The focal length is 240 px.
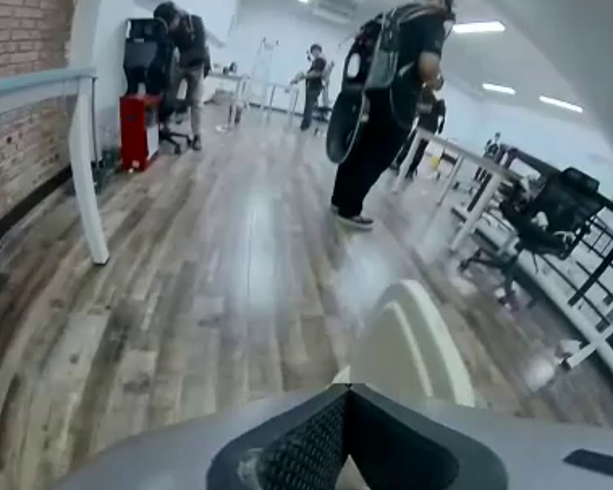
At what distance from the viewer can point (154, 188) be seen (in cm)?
153.3

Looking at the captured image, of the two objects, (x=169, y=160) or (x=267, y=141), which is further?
(x=267, y=141)

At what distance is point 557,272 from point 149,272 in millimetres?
2876

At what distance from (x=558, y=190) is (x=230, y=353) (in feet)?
8.01

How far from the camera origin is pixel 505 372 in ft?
2.74

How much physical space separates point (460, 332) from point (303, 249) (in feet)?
3.05

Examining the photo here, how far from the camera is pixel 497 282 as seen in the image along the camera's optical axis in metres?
1.53

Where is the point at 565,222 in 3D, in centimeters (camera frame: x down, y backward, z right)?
(-21.0, -119.7, 185.2)

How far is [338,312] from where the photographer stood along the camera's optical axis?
1.00 metres

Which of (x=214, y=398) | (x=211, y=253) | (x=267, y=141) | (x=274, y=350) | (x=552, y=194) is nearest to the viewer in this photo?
(x=214, y=398)

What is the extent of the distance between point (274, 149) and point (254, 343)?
259.1 centimetres

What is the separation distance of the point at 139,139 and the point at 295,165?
4.805 ft

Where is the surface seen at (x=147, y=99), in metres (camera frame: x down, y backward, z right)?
(-1.061, -1.537, -1.172)

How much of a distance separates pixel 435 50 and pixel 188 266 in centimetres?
161.4

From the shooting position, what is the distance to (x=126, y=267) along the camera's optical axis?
944 mm

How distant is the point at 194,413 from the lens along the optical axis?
1.879ft

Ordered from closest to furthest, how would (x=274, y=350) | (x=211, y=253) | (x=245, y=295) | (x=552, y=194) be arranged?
(x=274, y=350) → (x=245, y=295) → (x=211, y=253) → (x=552, y=194)

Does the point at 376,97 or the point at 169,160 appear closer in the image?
the point at 376,97

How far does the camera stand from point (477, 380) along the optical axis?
2.599 ft

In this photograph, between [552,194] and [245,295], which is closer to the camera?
[245,295]

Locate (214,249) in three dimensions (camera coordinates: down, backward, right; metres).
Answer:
(0.020, -1.167, -0.446)

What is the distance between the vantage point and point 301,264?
122.4cm

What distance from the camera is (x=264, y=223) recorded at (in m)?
1.46
